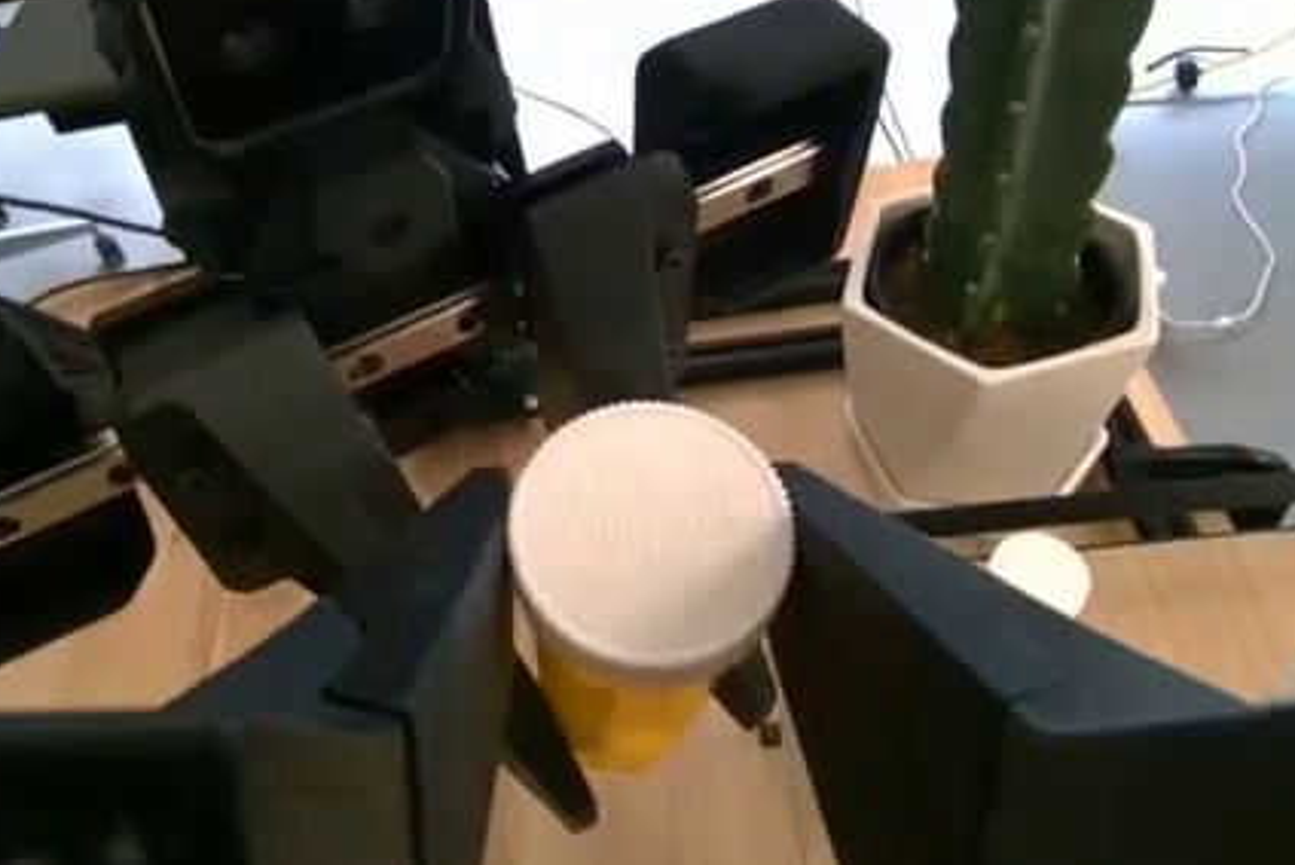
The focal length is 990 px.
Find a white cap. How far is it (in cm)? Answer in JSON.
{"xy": [649, 499], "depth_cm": 9.3}
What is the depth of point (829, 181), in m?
0.18
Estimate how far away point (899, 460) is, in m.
0.50
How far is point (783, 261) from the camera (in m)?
0.19
